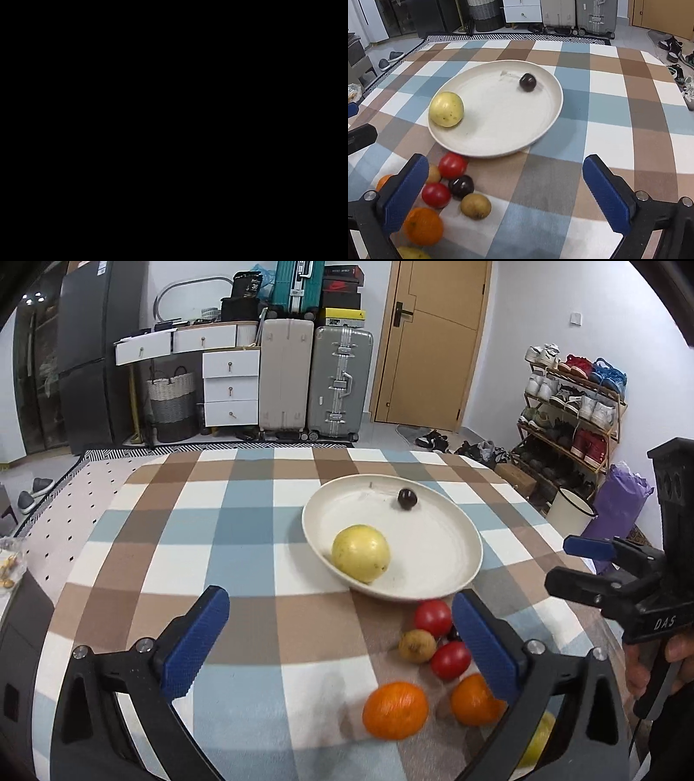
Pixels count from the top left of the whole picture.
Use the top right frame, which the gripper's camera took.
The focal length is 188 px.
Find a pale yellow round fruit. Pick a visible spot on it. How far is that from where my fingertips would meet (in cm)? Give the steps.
Where the fingertips would meet: at (507, 156), depth ≈ 12.9 cm
Pale yellow round fruit: at (447, 109), depth ≈ 24.4 cm
Forward = object depth - fingertip depth = 24.4 - 12.9 = 11.5 cm
Right of the fingertips ≈ -8.0 cm
Down from the fingertips ≈ -3.0 cm
Straight-line distance = sqrt(forward^2 + right^2 + down^2) = sqrt(11.5^2 + (-8.0)^2 + (-3.0)^2) = 14.3 cm
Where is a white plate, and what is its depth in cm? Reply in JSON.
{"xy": [497, 135], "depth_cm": 24.4}
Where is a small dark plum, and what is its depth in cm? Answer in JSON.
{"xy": [527, 82], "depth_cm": 28.8}
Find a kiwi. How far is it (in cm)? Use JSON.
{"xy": [476, 206], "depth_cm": 15.5}
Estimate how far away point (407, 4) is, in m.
1.848
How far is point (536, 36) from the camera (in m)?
1.546
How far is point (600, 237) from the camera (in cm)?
12.9
